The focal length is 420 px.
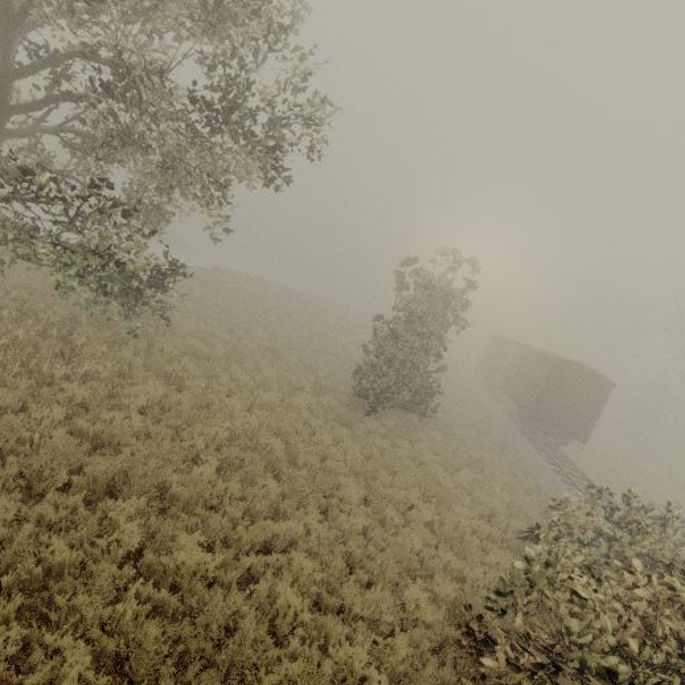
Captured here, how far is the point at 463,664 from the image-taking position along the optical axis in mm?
6944

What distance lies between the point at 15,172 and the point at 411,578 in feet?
39.7

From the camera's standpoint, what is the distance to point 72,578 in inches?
227

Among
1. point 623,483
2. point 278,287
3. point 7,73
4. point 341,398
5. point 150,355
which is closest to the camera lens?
point 7,73

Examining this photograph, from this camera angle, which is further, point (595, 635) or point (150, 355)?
point (150, 355)

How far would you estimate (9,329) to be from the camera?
10225mm

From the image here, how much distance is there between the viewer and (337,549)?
7.97 meters

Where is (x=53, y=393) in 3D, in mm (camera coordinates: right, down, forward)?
(-5456, 938, 8439)

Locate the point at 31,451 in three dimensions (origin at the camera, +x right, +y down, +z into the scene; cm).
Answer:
(-479, 166, 696)

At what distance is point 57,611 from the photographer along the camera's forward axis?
495cm

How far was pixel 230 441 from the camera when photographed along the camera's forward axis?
10.9m

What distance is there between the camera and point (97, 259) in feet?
24.0

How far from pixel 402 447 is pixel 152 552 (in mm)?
9527

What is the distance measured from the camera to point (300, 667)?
5.47m

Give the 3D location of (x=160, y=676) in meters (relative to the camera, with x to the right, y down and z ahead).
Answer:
(-1.95, 3.60, 4.96)

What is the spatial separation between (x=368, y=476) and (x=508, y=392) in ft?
64.6

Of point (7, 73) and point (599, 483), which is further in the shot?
point (599, 483)

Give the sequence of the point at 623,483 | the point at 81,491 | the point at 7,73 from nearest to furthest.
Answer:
the point at 81,491 < the point at 7,73 < the point at 623,483

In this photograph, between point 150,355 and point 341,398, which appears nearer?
point 150,355

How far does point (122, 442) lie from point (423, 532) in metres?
6.65

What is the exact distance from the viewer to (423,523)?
10.5 meters

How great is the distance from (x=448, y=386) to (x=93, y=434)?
25306mm
